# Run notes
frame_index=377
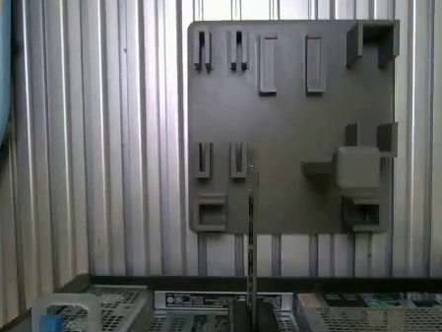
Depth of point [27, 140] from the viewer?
0.412 meters
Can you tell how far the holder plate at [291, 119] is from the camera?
0.400 meters
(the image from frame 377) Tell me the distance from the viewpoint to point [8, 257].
0.408 meters
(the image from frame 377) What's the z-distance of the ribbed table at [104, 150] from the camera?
0.410 meters
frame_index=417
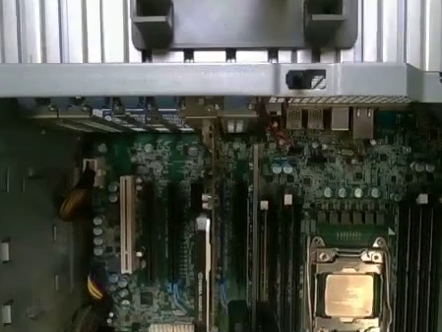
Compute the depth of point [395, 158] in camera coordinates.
0.343 meters
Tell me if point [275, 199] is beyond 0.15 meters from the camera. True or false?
True
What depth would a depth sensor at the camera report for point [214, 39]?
0.365 meters
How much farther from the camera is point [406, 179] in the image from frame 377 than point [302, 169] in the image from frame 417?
0.058 meters
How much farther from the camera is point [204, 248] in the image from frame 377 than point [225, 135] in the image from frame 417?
0.060 meters
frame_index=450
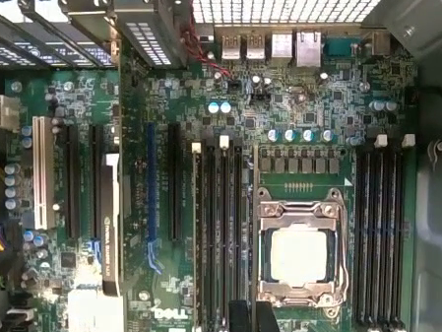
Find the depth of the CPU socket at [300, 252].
0.292 meters
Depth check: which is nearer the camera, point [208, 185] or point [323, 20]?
Point [323, 20]
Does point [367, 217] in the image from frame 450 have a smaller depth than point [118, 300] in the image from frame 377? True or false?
True
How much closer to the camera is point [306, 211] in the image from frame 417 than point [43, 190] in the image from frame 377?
0.065 meters
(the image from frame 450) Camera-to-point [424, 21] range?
0.213 meters
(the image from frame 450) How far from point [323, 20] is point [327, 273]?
0.182 meters
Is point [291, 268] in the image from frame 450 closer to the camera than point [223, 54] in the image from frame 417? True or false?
True
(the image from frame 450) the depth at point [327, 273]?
0.294 meters
